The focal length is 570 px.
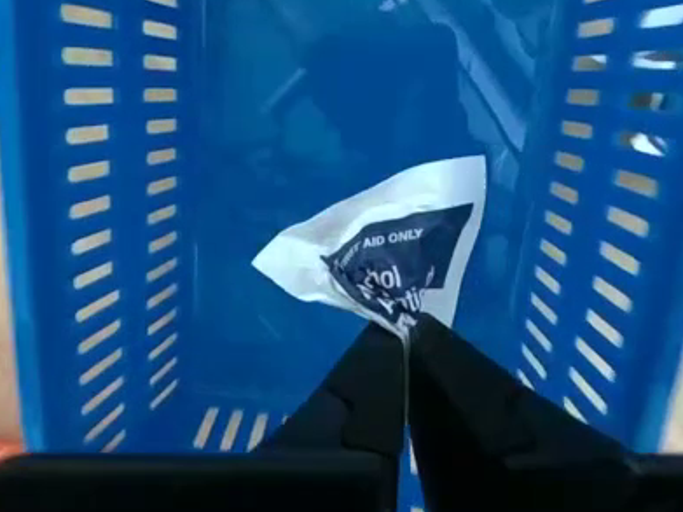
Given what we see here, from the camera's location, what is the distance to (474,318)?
14.7cm

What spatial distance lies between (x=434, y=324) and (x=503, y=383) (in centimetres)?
2.6

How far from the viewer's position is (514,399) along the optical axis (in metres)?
0.069

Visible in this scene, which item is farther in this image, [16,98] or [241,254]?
[241,254]

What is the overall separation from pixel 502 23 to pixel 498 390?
90 mm

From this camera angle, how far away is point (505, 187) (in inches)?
5.37

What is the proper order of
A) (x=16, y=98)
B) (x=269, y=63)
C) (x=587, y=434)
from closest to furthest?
(x=587, y=434)
(x=16, y=98)
(x=269, y=63)

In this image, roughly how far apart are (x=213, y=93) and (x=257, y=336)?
6.5cm

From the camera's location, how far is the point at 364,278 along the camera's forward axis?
0.377ft

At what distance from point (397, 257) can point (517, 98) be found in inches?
1.96

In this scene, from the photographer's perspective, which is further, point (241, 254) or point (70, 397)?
point (241, 254)

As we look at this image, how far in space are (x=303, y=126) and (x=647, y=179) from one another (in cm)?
7.6

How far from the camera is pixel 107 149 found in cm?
11.0

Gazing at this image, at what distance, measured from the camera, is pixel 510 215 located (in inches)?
5.45

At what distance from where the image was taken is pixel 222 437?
15.1cm

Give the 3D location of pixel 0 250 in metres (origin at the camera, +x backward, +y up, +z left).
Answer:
(-0.155, 0.002, 0.094)

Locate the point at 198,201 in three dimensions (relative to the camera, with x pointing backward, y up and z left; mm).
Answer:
(-143, 14, 36)

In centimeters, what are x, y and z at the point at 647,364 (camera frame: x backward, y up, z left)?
(-9.5, -1.8, -5.1)

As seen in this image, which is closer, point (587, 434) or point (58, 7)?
point (587, 434)

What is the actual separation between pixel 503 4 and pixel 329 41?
40mm

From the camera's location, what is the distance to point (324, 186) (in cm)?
14.0

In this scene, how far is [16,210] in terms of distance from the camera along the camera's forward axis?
3.61 inches

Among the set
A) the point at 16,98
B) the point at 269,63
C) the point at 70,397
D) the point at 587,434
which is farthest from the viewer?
the point at 269,63
